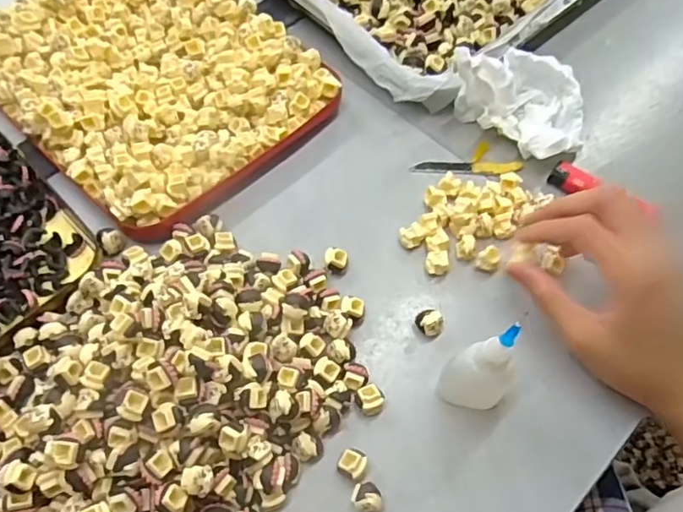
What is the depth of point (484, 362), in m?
0.287
